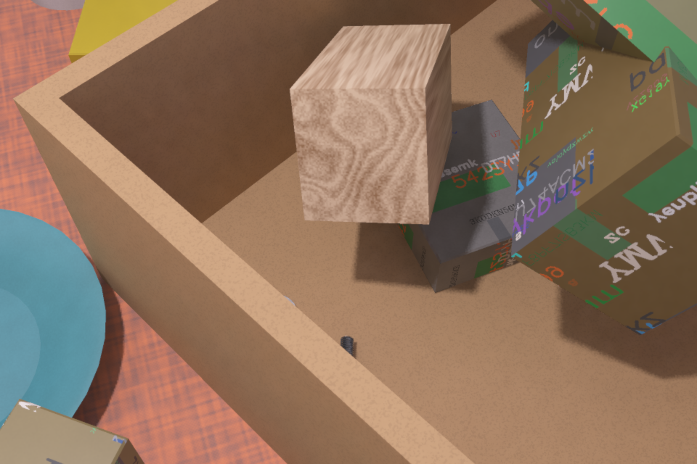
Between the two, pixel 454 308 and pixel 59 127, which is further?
pixel 454 308

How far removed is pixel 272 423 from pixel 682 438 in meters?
0.17

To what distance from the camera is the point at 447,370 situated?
1.125 ft

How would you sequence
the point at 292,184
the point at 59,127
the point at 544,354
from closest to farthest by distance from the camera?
the point at 59,127 → the point at 544,354 → the point at 292,184

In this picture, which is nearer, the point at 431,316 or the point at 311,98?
the point at 311,98

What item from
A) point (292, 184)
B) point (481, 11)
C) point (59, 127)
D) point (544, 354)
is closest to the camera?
point (59, 127)

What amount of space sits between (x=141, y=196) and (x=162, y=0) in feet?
0.70

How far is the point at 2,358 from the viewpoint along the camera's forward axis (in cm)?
34.5

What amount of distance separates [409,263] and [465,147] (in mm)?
63

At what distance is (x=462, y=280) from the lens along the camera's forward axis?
14.37 inches

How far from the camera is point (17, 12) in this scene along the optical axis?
483 millimetres

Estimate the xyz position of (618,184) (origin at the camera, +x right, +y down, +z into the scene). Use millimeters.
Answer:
(84, -15, 247)

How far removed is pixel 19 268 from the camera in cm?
36.6

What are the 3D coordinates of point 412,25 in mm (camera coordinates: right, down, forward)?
(29, -93, 355)

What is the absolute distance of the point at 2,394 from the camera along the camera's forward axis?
33.6cm

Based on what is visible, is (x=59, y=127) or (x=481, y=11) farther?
(x=481, y=11)

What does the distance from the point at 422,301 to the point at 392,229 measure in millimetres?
42

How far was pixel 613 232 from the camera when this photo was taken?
26.2cm

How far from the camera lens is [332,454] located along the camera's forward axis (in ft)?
0.84

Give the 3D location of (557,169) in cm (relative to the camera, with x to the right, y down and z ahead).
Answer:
(7.5, -2.3, 28.3)

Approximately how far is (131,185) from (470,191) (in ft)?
0.56

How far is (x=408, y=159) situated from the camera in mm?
289

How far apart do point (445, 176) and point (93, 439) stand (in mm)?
200
